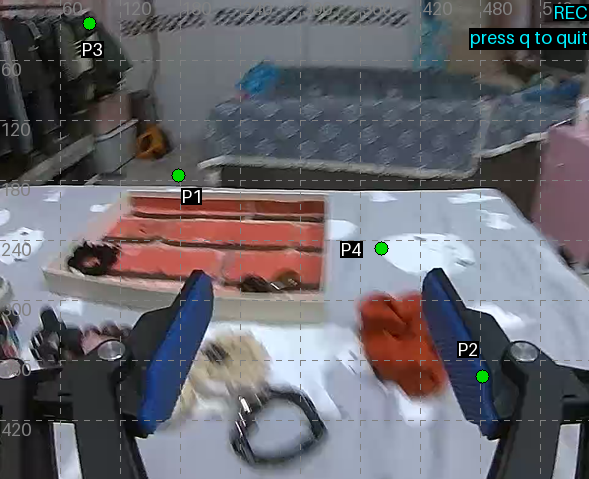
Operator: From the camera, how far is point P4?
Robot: 46.9 centimetres
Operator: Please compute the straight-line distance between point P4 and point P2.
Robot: 40.5 centimetres
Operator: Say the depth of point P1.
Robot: 280.7 centimetres
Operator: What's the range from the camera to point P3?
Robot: 205.6 centimetres
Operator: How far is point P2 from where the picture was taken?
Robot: 7.1 centimetres
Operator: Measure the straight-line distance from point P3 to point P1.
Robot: 134.1 centimetres
